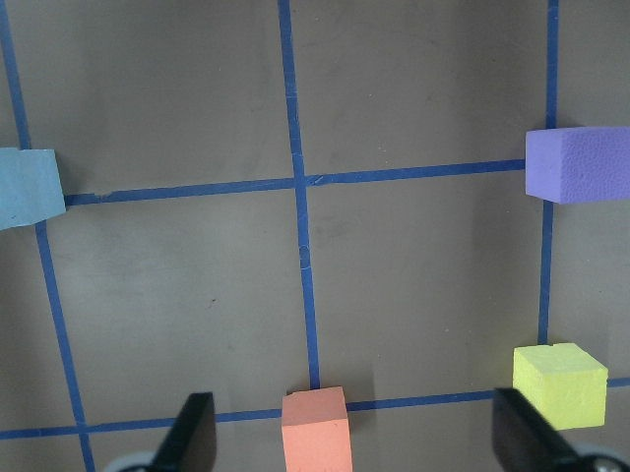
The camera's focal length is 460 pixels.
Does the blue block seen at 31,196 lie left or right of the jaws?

left

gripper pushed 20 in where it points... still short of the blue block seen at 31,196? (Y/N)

N

